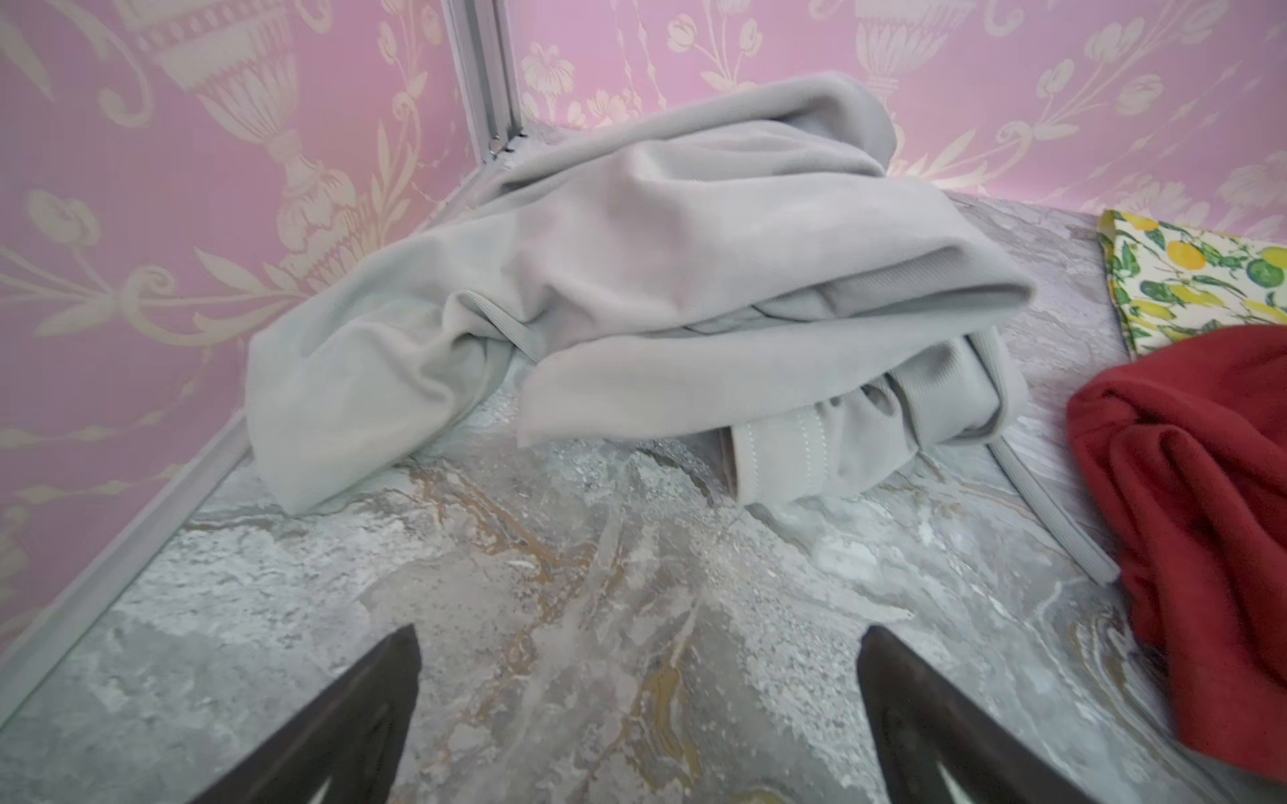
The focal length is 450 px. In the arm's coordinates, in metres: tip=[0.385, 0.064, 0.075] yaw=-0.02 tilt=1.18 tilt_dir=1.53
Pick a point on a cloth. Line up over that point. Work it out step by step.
Cloth: pixel (662, 279)
Where the gripper would land: (624, 708)
Gap right in the image ≈ 0.011 m
Gap up in the image ≈ 0.117 m
Image right, in the arm's axes = (cos(yaw), sin(yaw)) = (cos(-0.02), sin(-0.02)) = (1.000, -0.020)
Image up, in the arm's axes = (-sin(yaw), cos(yaw)) = (0.020, 1.000)
Move = gap right × image right + gap up × image up = 0.011 × (1.000, -0.020) + 0.117 × (0.020, 1.000) = (0.013, 0.117) m
Goal = tip + move = (0.385, 0.064) + (0.013, 0.117) = (0.398, 0.181) m
Length of the move = √(0.013² + 0.117²) = 0.118 m
Lined up before the move (within 0.02 m)? 0.118 ≥ 0.02, so no
